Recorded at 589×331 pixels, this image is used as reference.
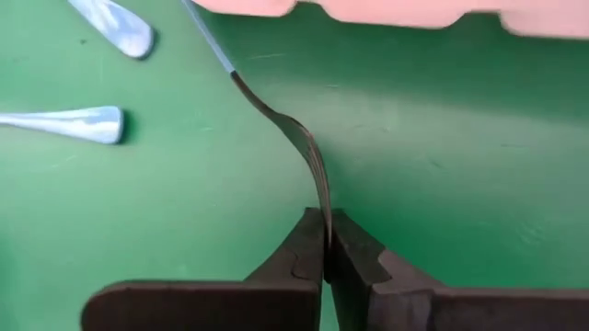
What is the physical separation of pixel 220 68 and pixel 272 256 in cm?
9.3

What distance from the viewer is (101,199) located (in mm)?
143

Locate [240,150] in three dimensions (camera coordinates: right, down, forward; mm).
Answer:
(-24, -7, 126)

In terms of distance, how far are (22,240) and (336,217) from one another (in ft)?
0.557

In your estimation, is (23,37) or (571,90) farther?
(23,37)

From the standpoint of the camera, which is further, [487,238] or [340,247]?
[487,238]

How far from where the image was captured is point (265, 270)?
6.1cm

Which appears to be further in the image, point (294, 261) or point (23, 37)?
point (23, 37)

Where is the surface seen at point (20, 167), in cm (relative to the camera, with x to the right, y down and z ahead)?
(-14.7, 0.0, 15.6)

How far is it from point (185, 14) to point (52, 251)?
136 millimetres

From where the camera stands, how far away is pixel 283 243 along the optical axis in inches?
2.96

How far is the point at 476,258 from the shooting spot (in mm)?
105

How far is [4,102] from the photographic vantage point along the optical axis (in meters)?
0.160

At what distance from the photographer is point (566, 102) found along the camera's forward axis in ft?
0.326

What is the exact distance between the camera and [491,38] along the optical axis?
0.104 meters

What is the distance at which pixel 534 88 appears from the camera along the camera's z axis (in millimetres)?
101

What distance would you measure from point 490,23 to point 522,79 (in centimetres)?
2.3

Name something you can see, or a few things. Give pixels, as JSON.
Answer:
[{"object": "tray", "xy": [368, 10]}]
